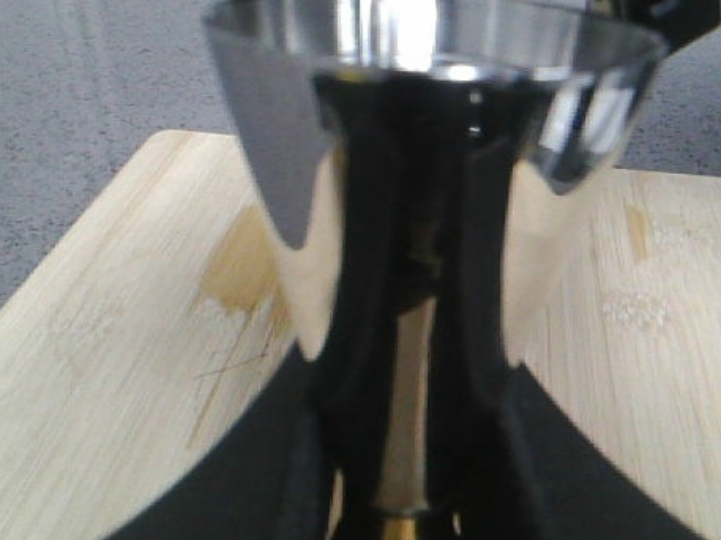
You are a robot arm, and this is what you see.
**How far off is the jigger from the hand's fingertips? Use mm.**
~68 mm

